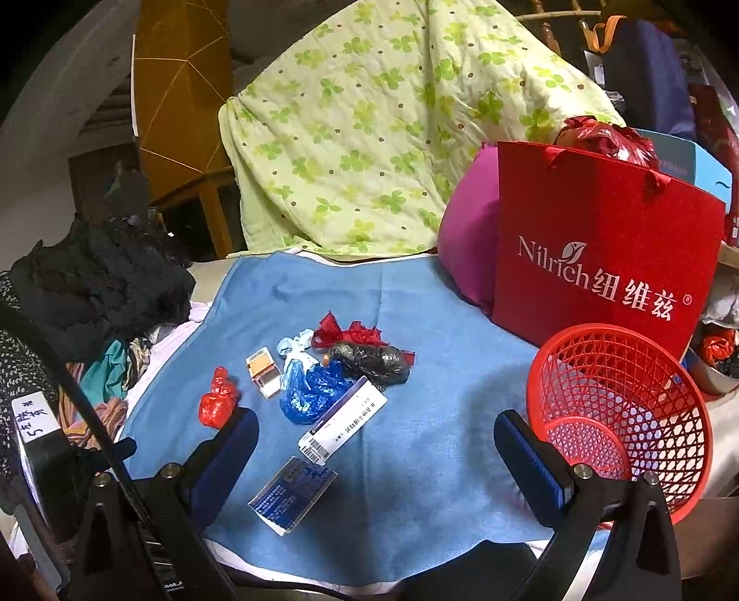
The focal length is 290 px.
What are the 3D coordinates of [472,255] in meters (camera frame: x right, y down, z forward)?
(0.194, -0.139, 0.532)

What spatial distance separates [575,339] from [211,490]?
33.5 centimetres

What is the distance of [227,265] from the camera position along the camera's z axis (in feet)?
3.072

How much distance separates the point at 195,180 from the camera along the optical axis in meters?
0.869

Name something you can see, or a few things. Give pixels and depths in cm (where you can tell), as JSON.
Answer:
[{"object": "red mesh basket", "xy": [619, 416]}, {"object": "black bag", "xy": [372, 361], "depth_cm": 39.1}, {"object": "blue plastic bag", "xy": [312, 393], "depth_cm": 36.3}, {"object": "blue cloth", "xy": [416, 305], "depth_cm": 59.7}, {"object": "green floral quilt", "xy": [370, 139], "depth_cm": 91.9}, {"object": "white box", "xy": [344, 419], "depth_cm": 33.9}]

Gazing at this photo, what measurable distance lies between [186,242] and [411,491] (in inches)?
50.74

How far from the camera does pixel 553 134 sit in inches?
16.56

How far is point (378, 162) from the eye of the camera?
96.1 cm

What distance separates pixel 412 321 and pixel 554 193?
350mm

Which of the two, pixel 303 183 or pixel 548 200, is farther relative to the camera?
pixel 303 183

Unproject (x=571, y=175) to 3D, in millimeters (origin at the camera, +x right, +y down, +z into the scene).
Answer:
(220, -169, 228)

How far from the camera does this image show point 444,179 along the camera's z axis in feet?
2.921

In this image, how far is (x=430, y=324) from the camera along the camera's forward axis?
531 millimetres

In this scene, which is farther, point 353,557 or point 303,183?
point 303,183

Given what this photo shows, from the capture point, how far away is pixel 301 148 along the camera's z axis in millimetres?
944

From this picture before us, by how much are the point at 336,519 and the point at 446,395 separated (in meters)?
0.221

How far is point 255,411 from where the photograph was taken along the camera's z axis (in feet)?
1.359

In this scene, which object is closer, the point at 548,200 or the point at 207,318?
the point at 548,200
